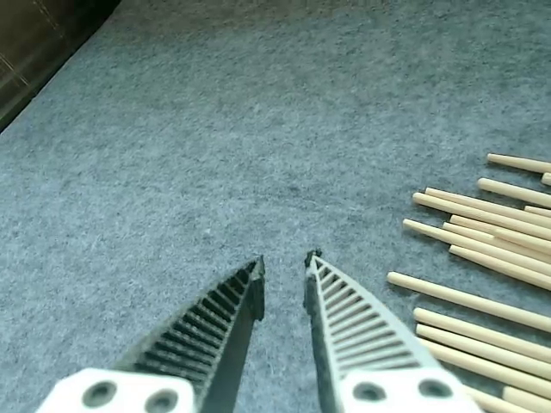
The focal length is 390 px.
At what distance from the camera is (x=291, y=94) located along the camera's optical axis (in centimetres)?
29.6

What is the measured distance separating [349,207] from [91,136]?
0.256 meters

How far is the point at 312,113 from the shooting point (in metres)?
0.276

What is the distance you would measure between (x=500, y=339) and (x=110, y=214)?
0.250 meters

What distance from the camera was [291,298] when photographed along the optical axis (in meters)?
0.201

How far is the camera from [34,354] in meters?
0.234

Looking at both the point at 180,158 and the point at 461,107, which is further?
the point at 180,158

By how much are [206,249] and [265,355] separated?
0.251 feet

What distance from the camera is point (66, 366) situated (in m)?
0.221

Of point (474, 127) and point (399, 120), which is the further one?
point (399, 120)

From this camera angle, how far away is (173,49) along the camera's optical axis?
1.310ft

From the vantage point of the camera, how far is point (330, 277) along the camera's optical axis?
12.2cm

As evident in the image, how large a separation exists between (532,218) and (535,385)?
0.242ft

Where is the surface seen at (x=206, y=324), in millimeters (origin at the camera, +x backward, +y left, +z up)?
(-100, 18, -31)

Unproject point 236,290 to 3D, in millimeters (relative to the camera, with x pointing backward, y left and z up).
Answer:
(-121, 12, -26)

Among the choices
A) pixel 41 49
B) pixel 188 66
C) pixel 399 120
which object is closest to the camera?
pixel 399 120

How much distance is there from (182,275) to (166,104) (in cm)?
17.8

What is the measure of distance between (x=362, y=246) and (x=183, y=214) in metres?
0.122

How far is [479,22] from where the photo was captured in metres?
0.273

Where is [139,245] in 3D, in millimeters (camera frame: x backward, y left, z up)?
(-257, 89, -26)

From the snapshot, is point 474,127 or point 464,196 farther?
point 474,127

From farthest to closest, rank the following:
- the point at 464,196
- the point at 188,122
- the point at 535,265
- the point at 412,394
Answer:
the point at 188,122, the point at 464,196, the point at 535,265, the point at 412,394

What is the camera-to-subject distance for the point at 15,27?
1.497 feet
